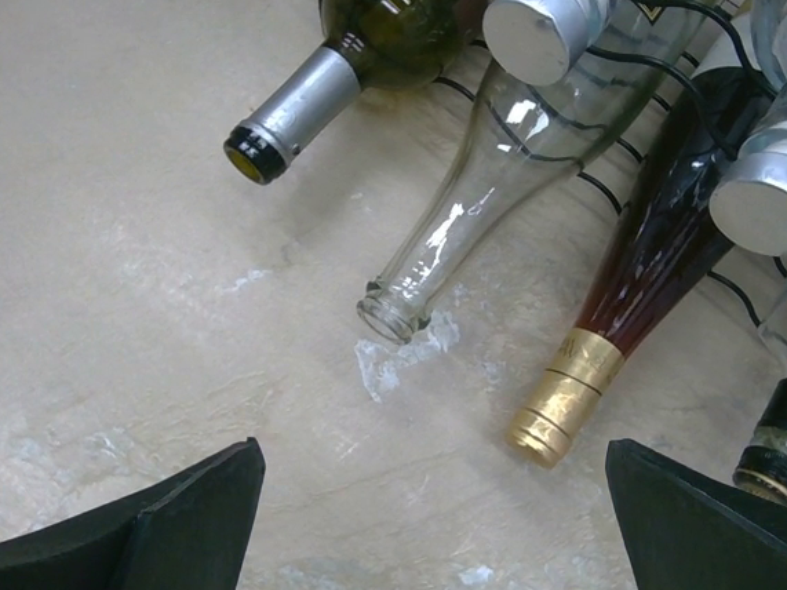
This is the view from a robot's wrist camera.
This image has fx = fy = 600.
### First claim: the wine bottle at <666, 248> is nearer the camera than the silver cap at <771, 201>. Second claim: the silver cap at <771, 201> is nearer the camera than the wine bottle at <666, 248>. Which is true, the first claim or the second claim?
the second claim

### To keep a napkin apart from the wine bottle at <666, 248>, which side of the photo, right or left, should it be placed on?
left

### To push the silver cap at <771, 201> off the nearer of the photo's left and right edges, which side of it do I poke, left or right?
left

